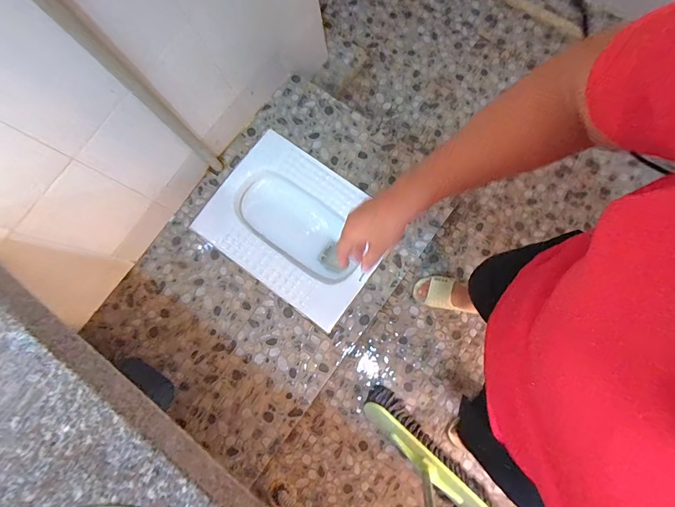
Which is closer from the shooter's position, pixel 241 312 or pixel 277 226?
pixel 241 312

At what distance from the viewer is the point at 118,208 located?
95.1cm

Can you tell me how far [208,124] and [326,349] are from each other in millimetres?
717

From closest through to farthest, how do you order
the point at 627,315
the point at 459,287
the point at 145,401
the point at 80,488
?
1. the point at 627,315
2. the point at 80,488
3. the point at 145,401
4. the point at 459,287

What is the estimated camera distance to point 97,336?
1112mm

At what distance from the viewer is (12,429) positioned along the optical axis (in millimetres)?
531

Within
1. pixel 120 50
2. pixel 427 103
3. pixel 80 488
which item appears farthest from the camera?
pixel 427 103

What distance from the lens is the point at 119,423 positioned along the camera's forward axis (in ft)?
1.717

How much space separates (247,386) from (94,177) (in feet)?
2.185

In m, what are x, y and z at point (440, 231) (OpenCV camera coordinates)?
(0.348, -0.073, 1.248)

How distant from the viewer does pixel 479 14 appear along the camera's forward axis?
1.402 meters

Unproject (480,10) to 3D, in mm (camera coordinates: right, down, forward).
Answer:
(546, -926, 1401)

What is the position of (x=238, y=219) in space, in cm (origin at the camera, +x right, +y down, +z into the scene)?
(-31.7, -11.0, 118.1)

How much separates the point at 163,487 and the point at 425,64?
1.454m

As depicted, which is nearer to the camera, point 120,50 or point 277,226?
point 120,50

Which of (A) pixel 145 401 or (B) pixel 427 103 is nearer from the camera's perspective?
(A) pixel 145 401

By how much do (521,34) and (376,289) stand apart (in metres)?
1.127

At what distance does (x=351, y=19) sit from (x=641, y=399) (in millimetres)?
1566

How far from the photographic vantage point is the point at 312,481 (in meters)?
1.120

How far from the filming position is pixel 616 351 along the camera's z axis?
0.190 metres

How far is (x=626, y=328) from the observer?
0.189 meters

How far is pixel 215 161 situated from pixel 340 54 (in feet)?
2.068

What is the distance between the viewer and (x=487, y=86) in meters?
1.351
